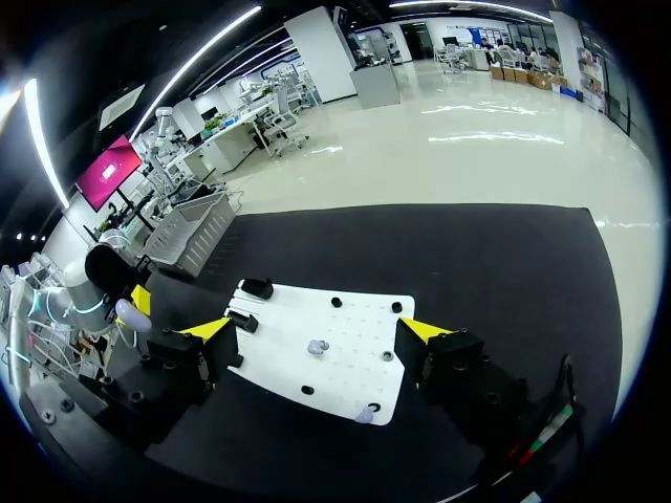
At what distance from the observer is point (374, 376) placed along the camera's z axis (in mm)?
207

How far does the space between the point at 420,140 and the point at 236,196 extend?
2352 millimetres

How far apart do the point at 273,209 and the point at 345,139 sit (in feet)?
4.533

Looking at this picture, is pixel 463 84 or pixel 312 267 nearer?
pixel 312 267

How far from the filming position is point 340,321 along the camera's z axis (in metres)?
0.270

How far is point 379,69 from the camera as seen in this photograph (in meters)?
2.684

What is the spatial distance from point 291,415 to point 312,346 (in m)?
0.099

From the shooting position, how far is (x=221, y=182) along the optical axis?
3298 mm

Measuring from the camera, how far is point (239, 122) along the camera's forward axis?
2903 millimetres

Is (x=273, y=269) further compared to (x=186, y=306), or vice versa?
(x=186, y=306)

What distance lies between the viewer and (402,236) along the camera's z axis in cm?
32.9

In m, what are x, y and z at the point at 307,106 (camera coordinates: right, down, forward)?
(-0.365, -3.347, 4.608)

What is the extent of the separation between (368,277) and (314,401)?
7.14 inches

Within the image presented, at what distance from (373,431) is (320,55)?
547.2 cm

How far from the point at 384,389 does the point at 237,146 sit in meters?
4.270

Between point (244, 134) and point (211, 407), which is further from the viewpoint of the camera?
point (244, 134)

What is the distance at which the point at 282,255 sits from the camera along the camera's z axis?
402 mm

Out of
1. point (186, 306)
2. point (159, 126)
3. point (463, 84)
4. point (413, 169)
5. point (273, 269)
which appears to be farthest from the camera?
point (463, 84)

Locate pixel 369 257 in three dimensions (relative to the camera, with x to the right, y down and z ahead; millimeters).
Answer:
(70, 19, 326)

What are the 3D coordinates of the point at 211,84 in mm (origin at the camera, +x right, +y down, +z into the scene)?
(-3259, -4697, 4600)

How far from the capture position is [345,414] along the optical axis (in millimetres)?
188

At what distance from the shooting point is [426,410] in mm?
162

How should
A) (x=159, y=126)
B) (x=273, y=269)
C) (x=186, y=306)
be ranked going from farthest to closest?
(x=159, y=126)
(x=186, y=306)
(x=273, y=269)
